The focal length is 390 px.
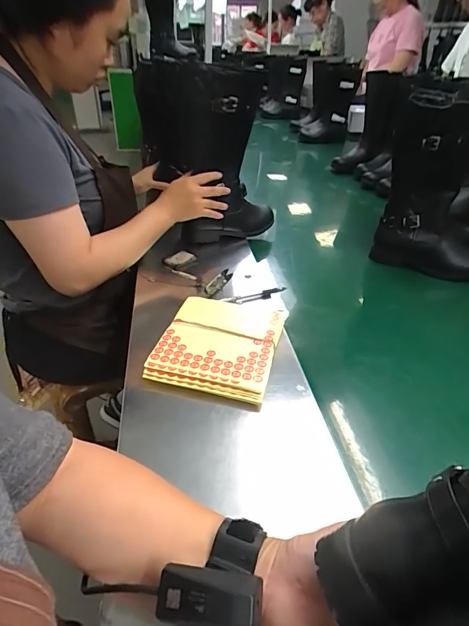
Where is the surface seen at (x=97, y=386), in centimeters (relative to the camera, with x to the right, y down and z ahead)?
(-29.7, 15.9, 84.0)

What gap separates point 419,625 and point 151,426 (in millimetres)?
321

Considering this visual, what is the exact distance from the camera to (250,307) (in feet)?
2.176

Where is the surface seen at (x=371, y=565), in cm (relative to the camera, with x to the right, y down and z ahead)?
(8.0, 14.7, 23.2)

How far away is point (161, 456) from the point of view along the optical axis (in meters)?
0.432

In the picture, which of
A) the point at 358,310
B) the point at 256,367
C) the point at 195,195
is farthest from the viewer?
the point at 358,310

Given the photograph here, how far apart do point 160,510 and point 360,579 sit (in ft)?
0.534

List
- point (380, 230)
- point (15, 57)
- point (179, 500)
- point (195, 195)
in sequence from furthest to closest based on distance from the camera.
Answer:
point (380, 230)
point (195, 195)
point (15, 57)
point (179, 500)

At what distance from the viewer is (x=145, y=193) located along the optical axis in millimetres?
1025

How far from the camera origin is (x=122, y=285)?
81.1 centimetres

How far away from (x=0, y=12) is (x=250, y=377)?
2.083ft

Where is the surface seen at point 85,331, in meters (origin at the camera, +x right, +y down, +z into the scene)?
(-0.300, 0.037, 0.776)

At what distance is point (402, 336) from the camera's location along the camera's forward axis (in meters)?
1.006

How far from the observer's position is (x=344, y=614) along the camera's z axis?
8.99 inches

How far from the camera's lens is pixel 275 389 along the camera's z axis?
1.706ft

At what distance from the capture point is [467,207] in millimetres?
1141

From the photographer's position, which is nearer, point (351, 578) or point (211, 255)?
point (351, 578)

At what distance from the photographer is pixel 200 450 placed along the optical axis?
43.3cm

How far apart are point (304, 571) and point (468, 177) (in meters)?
1.109

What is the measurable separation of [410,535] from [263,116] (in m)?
2.672

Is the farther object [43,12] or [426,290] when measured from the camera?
[426,290]

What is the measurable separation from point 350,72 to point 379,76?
1.959 feet

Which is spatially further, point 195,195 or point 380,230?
point 380,230
